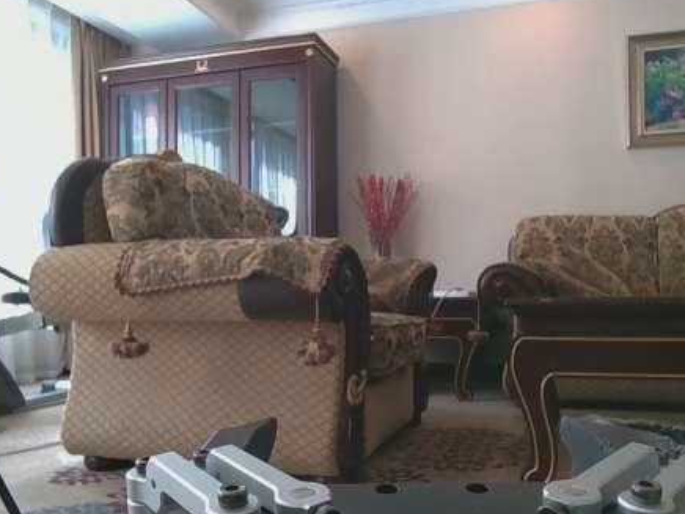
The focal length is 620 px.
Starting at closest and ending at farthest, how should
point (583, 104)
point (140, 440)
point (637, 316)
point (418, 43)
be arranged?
1. point (637, 316)
2. point (140, 440)
3. point (583, 104)
4. point (418, 43)

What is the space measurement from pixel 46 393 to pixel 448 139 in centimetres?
261.9

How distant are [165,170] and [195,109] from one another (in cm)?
218.1

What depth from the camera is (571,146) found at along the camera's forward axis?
3.550m

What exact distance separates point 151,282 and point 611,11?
124.86 inches

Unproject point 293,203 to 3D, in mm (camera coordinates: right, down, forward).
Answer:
(-285, -311, 3711)

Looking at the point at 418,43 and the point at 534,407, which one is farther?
the point at 418,43

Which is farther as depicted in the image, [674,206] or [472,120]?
[472,120]

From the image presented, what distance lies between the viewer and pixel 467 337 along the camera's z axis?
2856 millimetres

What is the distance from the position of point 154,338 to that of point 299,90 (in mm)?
2336

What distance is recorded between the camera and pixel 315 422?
157.4 cm

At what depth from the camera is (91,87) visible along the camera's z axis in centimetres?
420.1

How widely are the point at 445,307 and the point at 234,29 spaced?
8.204ft

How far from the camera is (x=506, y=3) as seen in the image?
3.731 metres

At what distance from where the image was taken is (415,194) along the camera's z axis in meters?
3.845

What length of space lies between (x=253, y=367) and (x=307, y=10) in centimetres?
315.2

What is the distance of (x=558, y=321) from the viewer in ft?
5.034

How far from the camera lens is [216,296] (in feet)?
5.096

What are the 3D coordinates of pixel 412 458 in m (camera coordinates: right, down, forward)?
(0.221, 0.634, 1.905)

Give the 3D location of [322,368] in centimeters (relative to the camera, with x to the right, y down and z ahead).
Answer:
(-4.9, 29.2, 160.8)

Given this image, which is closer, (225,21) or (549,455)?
(549,455)

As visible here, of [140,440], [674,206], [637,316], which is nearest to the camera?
[637,316]

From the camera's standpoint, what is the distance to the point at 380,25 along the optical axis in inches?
157.16
